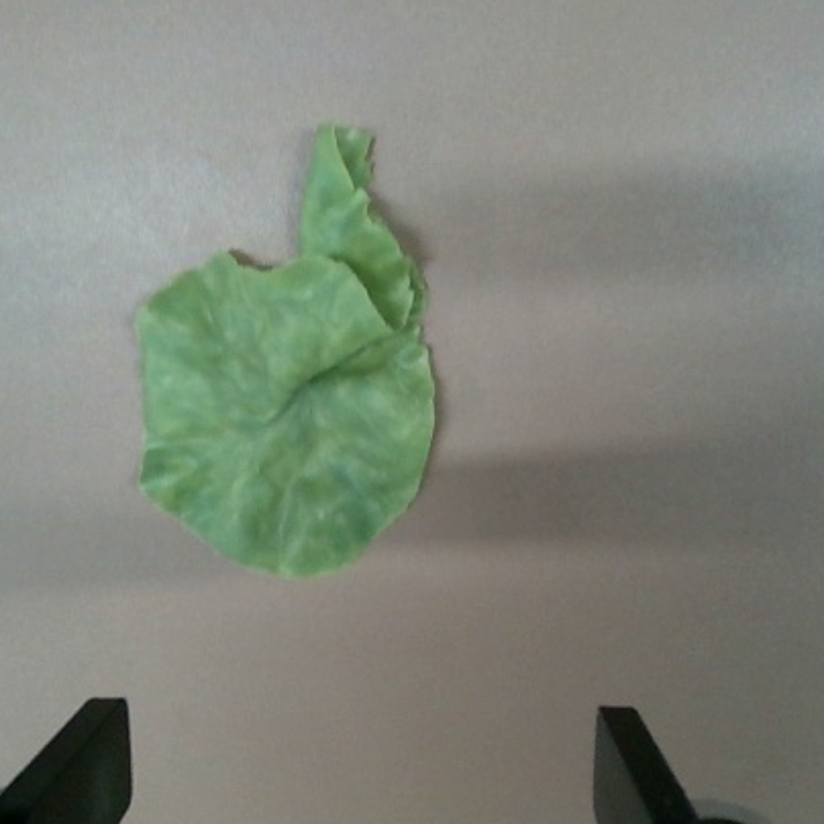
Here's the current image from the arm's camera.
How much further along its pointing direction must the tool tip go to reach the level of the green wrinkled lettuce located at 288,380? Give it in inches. 4.1 inches from the fingertips.
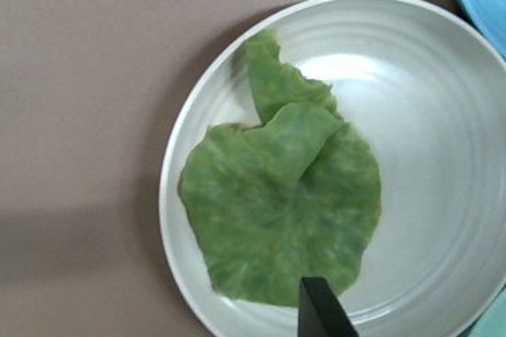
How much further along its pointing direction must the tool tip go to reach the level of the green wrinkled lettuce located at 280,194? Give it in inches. 3.9 inches from the fingertips.
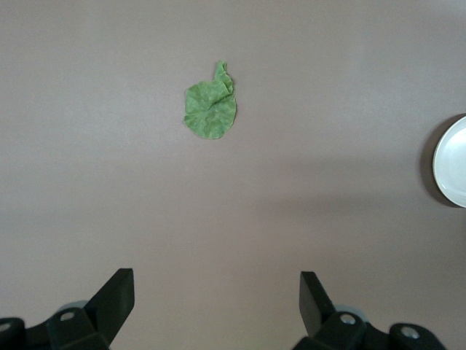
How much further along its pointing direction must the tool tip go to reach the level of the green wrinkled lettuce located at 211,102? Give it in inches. 16.2 inches from the fingertips.
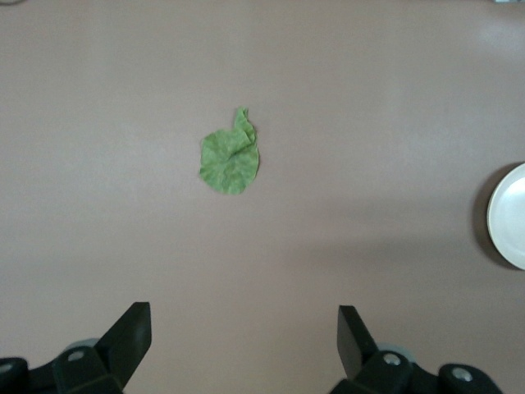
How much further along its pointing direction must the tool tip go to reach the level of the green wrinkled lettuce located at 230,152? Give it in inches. 15.7 inches from the fingertips.
